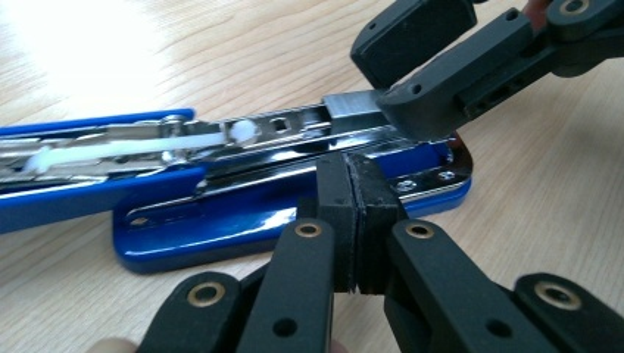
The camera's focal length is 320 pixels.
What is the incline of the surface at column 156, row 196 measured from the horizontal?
81°
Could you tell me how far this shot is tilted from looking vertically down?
34°
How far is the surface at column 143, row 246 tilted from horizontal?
8°
